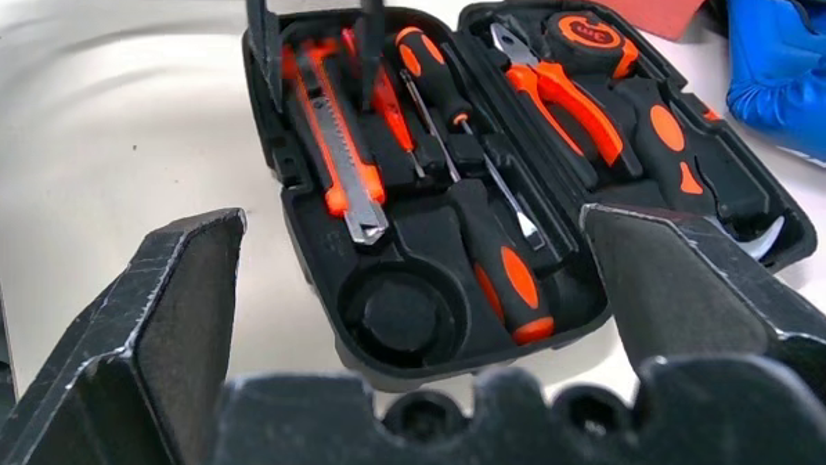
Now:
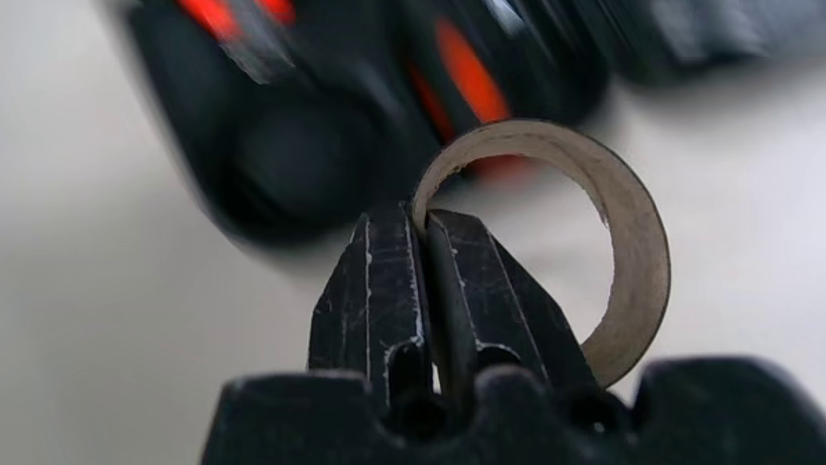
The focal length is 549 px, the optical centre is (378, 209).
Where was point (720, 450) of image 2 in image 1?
on the gripper
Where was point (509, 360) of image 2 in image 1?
on the gripper
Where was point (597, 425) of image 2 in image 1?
on the gripper
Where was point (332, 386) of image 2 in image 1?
on the gripper
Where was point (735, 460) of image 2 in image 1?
on the gripper
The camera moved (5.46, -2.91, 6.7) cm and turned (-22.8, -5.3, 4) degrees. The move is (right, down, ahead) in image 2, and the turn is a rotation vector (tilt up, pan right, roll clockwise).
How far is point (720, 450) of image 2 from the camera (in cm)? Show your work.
Same point in image 1: it moves with the camera, so can't triangulate
Depth by eye ≈ 5.2 cm
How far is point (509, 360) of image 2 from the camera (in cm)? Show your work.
Same point in image 1: it moves with the camera, so can't triangulate
Depth by eye ≈ 6.5 cm
